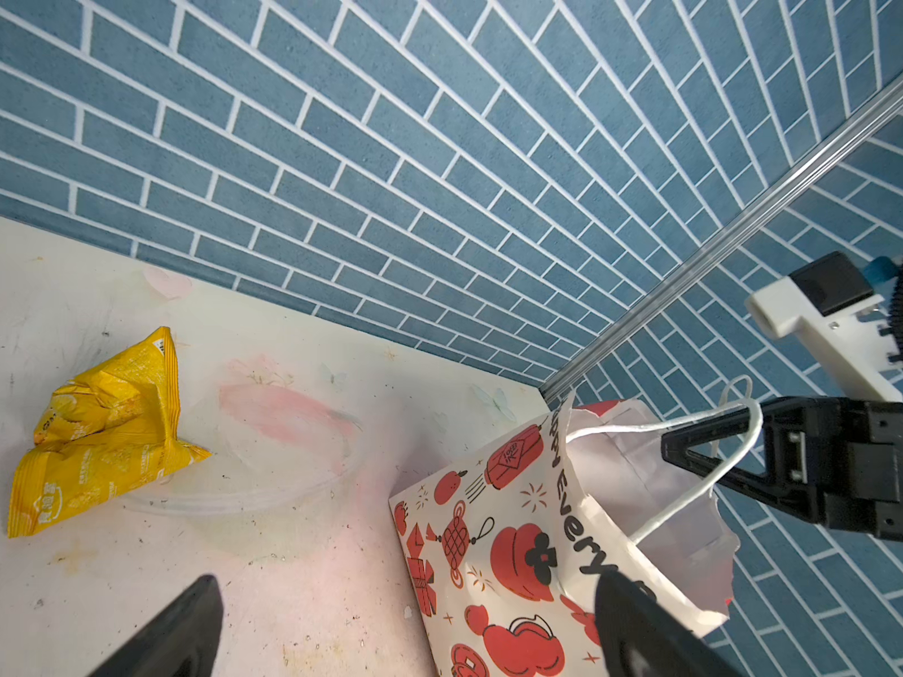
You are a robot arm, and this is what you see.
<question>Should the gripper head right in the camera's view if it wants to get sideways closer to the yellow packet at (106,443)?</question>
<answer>no</answer>
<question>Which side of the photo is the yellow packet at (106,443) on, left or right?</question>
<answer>left</answer>
